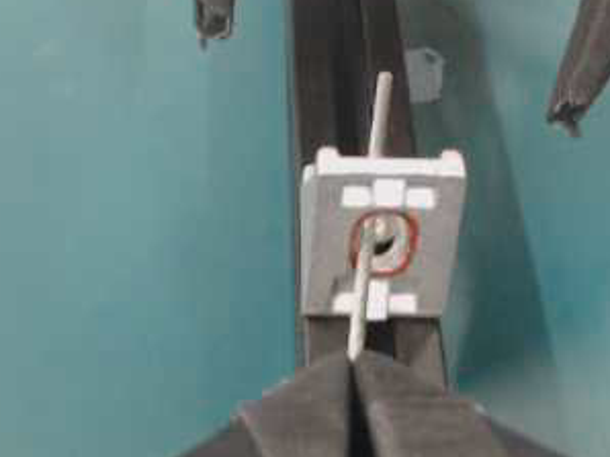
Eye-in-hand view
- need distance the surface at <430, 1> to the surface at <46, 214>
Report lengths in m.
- approximately 0.106 meters
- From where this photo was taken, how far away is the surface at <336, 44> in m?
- approximately 0.230 meters
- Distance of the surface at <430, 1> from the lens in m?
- approximately 0.304 meters
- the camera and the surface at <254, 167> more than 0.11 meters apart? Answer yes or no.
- yes
